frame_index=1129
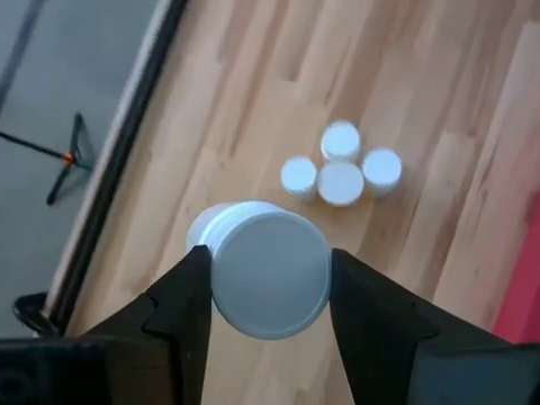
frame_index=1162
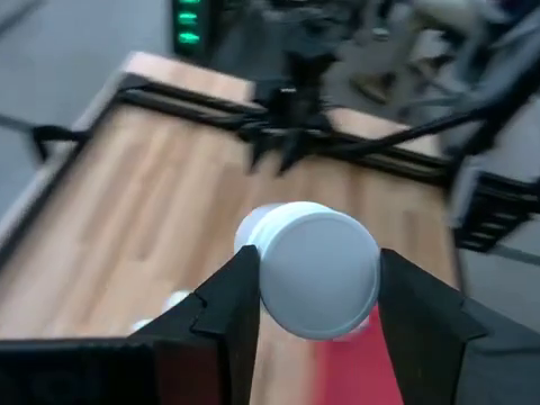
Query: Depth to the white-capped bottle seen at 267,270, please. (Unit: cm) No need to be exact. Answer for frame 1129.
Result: 10
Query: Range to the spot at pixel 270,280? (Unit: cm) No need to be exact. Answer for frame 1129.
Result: 10
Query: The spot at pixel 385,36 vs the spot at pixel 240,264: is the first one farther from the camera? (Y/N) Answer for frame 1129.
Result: Y
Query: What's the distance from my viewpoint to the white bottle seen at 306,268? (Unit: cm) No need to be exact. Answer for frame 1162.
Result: 10
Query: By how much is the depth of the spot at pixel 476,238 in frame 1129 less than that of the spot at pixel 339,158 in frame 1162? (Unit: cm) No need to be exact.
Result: 40
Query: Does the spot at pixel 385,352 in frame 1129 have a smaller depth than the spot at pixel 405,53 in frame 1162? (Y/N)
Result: Y
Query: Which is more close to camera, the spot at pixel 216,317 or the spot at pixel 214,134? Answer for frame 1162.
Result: spot at pixel 216,317
